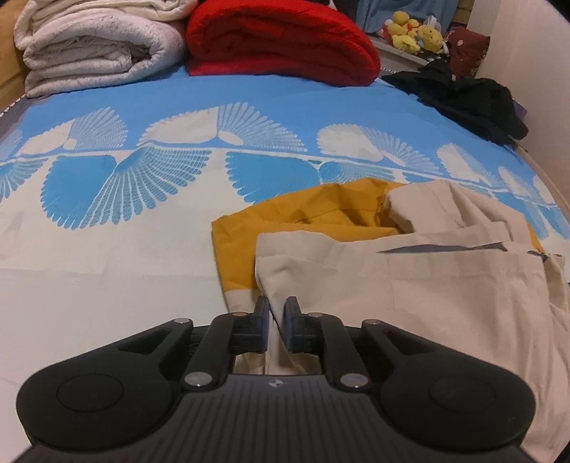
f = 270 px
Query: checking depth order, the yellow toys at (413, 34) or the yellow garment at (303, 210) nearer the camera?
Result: the yellow garment
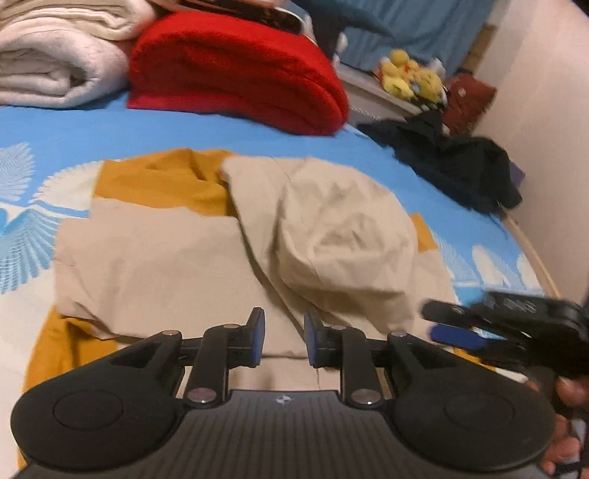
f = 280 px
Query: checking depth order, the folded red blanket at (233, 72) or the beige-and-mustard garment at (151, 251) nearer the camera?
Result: the beige-and-mustard garment
